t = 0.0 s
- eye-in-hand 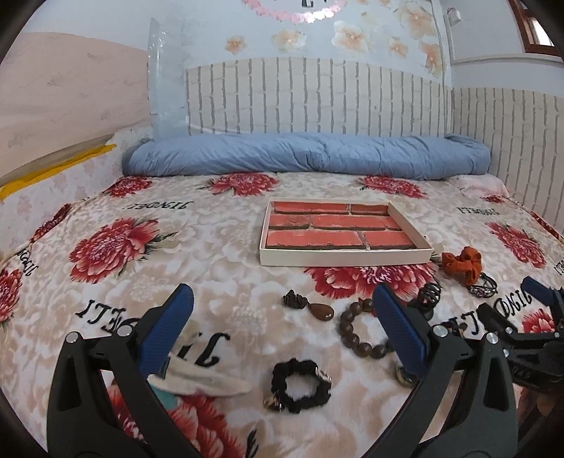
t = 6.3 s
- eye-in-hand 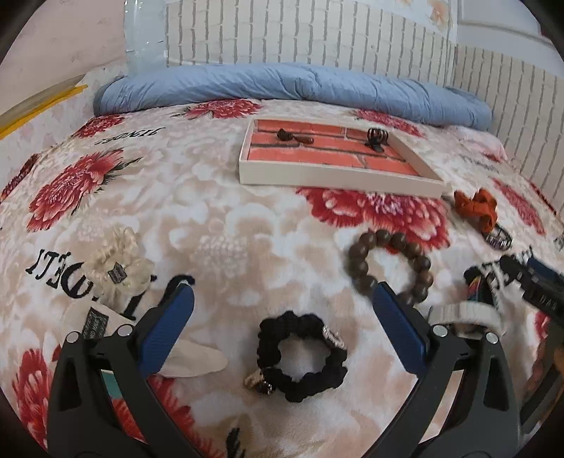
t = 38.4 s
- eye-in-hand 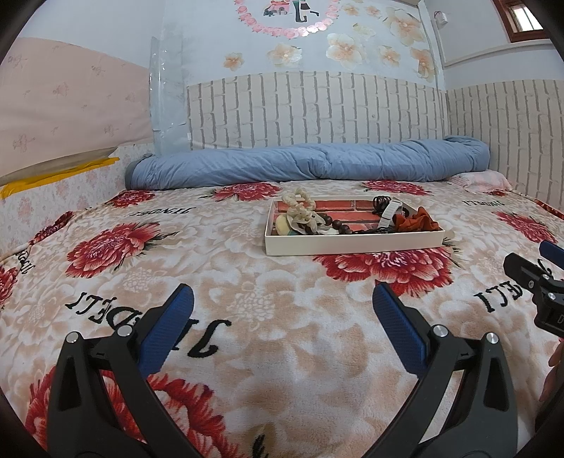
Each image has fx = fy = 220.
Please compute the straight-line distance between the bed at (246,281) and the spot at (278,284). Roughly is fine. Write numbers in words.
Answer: Four centimetres.
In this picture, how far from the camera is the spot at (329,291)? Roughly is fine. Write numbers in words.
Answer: Twenty-six centimetres.
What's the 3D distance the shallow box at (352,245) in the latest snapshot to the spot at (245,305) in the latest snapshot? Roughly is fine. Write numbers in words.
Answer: Nineteen centimetres.
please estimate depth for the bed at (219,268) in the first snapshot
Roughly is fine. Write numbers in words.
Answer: Thirty-five centimetres.
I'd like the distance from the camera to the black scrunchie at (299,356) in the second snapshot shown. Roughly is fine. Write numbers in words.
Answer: Thirteen centimetres.
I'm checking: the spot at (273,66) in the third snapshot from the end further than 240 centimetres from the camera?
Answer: No.
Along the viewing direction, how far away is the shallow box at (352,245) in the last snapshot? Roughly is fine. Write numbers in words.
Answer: Thirty-three centimetres.
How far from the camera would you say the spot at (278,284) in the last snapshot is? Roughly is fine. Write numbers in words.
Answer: Twenty-eight centimetres.
